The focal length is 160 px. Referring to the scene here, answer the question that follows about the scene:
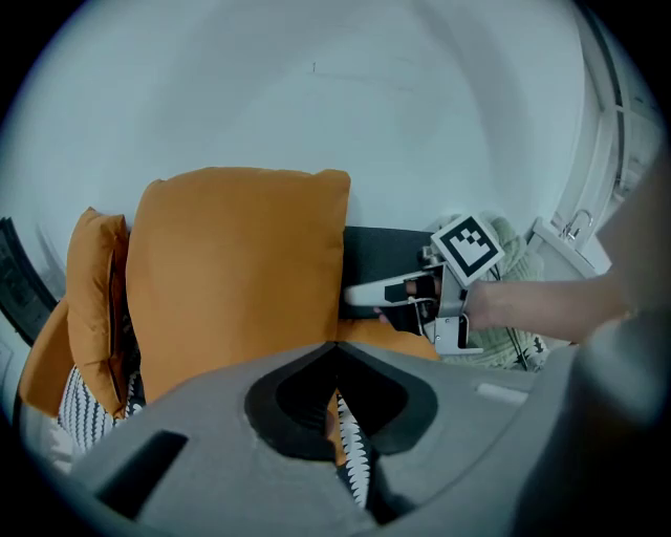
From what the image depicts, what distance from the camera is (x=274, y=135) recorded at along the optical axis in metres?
0.213

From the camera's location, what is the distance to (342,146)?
0.783ft

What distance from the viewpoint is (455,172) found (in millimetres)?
276

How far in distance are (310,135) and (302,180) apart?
10.2 cm

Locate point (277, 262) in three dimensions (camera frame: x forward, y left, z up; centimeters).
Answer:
(17.0, 6.6, 0.4)

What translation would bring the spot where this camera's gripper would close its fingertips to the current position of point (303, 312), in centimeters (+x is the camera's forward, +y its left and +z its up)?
(6.5, 4.5, 0.1)

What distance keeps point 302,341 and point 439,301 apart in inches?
6.30

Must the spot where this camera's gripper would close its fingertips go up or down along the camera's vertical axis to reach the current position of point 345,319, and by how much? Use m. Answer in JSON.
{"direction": "down", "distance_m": 0.065}

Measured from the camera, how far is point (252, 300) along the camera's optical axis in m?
0.153

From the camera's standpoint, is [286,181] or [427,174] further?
[427,174]

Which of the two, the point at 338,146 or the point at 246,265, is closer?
the point at 246,265

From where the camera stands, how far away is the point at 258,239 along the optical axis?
0.167m

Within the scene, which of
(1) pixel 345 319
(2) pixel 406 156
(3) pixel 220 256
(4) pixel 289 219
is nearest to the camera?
(3) pixel 220 256

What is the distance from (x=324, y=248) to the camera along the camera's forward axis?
0.656 ft

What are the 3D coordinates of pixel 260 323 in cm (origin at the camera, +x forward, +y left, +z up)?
(15.2, 8.0, -6.0)

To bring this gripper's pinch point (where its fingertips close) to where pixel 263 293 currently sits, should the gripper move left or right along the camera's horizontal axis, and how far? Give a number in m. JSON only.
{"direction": "left", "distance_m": 0.085}

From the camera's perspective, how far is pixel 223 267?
14.9cm

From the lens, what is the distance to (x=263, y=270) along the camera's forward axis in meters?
0.163

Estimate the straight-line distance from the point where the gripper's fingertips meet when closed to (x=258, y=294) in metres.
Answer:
0.105

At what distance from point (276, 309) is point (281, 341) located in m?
0.035

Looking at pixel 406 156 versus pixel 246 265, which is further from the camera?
pixel 406 156

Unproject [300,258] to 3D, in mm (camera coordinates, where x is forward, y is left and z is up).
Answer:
(181, 42, 10)

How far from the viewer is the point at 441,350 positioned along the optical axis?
152 millimetres

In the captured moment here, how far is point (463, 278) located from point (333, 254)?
15.5 centimetres

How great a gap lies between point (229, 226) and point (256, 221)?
0.107ft

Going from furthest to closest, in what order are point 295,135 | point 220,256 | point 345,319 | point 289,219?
point 345,319
point 295,135
point 289,219
point 220,256

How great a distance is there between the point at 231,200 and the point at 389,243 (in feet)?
1.003
